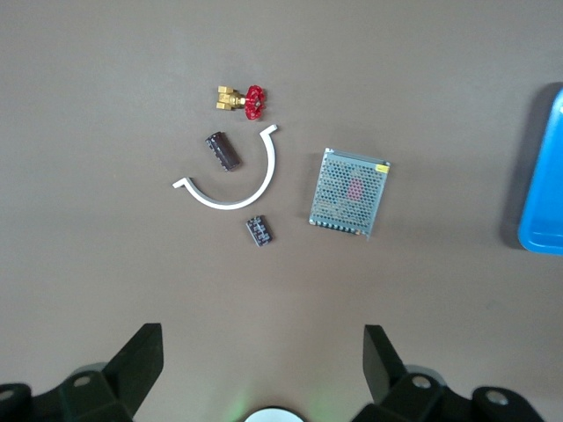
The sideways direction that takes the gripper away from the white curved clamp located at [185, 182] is right.
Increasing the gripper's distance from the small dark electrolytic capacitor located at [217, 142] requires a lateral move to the right.
